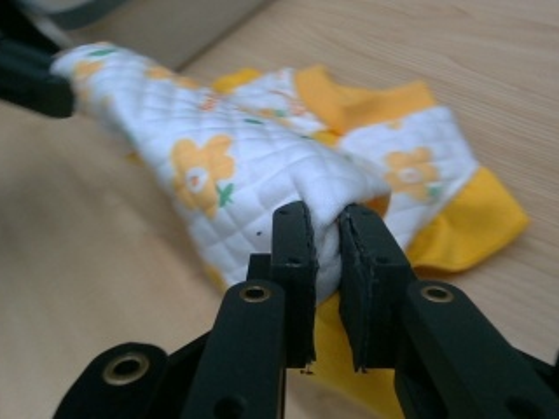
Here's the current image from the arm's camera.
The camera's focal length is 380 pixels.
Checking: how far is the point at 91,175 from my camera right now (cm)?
30.8 centimetres

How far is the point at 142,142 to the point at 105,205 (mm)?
127 millimetres

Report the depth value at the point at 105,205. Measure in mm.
281 millimetres

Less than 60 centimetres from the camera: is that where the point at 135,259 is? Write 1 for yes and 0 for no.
1

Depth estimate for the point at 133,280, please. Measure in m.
0.233 metres

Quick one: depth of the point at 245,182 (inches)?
5.6 inches

